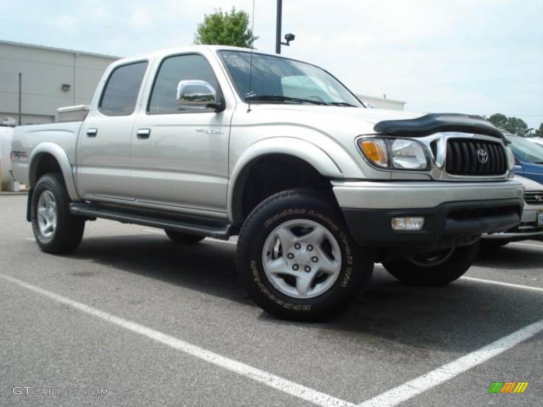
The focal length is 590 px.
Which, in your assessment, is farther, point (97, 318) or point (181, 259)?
point (181, 259)

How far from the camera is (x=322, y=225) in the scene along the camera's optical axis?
3.73m

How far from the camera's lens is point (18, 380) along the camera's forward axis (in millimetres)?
2896

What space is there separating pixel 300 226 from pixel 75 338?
5.10 ft

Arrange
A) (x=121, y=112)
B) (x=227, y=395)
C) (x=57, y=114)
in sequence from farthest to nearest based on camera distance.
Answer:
(x=57, y=114), (x=121, y=112), (x=227, y=395)

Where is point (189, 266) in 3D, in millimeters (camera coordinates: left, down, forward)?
(836, 641, 5980)

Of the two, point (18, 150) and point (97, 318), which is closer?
point (97, 318)

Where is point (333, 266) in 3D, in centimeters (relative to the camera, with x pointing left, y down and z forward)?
(-40, 40, 372)

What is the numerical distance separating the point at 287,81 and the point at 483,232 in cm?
207

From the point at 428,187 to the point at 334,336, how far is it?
108 cm

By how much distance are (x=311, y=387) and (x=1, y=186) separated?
15830mm

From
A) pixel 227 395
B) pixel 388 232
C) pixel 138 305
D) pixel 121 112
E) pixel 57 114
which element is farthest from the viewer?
pixel 57 114

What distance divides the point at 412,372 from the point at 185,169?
2.41 metres

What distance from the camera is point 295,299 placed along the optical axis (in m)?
3.82

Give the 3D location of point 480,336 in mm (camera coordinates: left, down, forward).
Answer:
(-1328, 846, 3730)

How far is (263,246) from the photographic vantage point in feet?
12.8

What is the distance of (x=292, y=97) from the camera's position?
4.69 meters

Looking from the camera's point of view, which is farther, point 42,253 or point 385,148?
point 42,253

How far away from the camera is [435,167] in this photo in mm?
3547

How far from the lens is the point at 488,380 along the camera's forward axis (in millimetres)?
2977

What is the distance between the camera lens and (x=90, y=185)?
5750 millimetres

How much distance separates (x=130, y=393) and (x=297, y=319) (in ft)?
4.58

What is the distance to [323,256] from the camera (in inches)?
148
